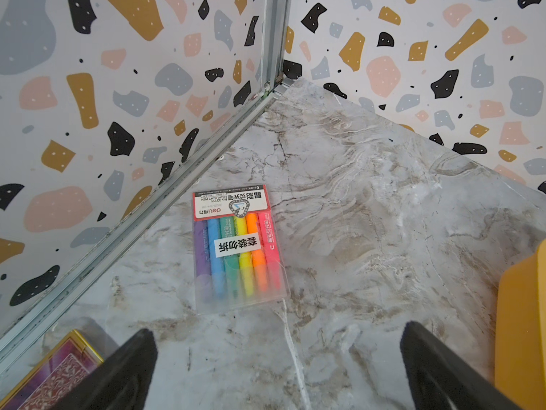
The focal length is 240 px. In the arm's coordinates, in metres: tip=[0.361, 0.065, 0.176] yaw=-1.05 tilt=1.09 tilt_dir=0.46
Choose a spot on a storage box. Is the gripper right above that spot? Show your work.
Storage box: pixel (533, 294)
Going straight down, the gripper lands at: (252, 365)
Gap right in the image ≈ 0.252 m
Gap up in the image ≈ 0.050 m
Image right, in the arm's axes = (cos(yaw), sin(yaw)) = (cos(-1.05), sin(-1.05)) = (0.498, -0.867)
Image up, in the arm's axes = (-sin(yaw), cos(yaw)) = (0.867, 0.498)
Move = gap right · image right + gap up · image up = 0.252 · (0.498, -0.867) + 0.050 · (0.867, 0.498) = (0.169, -0.194) m
Target = tip + move = (0.361, 0.065) + (0.169, -0.194) = (0.530, -0.129) m
Distance to move = √(0.169² + (-0.194)²) = 0.257 m
Lined up (within 0.02 m)? 0.257 ≥ 0.02, so no
